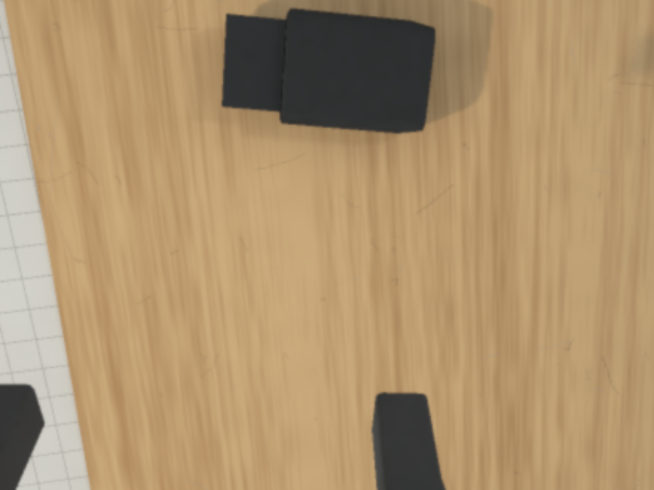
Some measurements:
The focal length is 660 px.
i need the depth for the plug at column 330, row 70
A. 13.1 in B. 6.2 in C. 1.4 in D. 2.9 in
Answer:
B. 6.2 in
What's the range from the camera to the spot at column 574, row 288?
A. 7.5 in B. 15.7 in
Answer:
A. 7.5 in
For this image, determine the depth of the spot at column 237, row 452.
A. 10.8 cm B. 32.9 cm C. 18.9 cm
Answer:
C. 18.9 cm
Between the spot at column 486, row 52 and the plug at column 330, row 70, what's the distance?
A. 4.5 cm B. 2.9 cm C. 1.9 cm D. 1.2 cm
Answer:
A. 4.5 cm
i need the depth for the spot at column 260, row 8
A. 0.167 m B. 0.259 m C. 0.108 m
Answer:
A. 0.167 m
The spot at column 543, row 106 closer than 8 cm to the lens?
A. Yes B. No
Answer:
B. No
